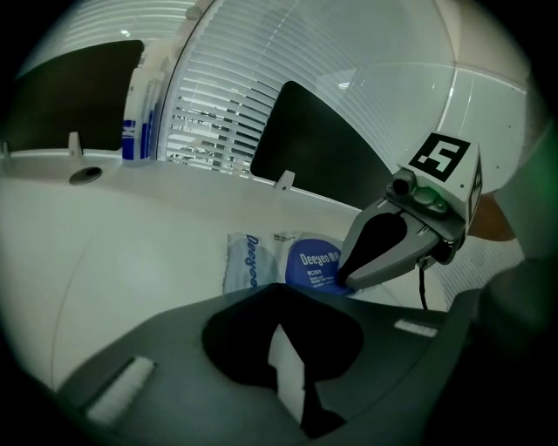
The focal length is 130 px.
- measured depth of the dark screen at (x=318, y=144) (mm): 297
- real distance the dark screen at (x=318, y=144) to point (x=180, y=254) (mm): 355
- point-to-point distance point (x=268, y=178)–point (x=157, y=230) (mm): 262
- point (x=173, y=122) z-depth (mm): 187
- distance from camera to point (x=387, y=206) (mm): 126
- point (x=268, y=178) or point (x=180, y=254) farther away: point (x=268, y=178)
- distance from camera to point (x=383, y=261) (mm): 96
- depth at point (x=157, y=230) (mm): 106
